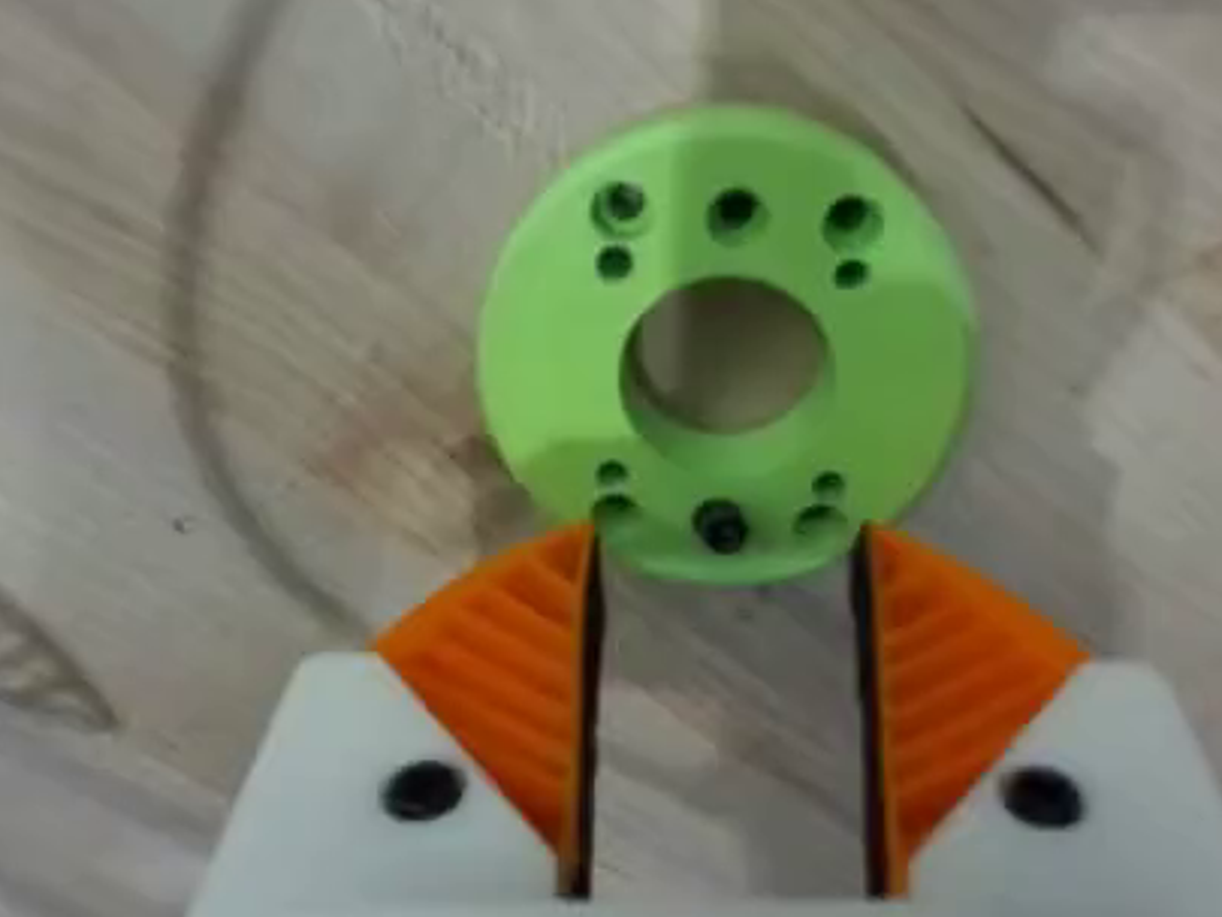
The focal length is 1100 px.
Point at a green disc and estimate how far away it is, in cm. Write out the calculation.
Position in the image: (728, 191)
Endpoints: (529, 213), (931, 475)
Apparent size = sqrt((931 - 529)^2 + (475 - 213)^2) = 480 px
Actual size ≈ 8.5 cm
Depth = focal length * actual size / apparent size = 1100 * 8.5 / 480 = 19.5 cm
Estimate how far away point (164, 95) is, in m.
0.193
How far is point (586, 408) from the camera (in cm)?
19.6
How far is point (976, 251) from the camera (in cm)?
20.4
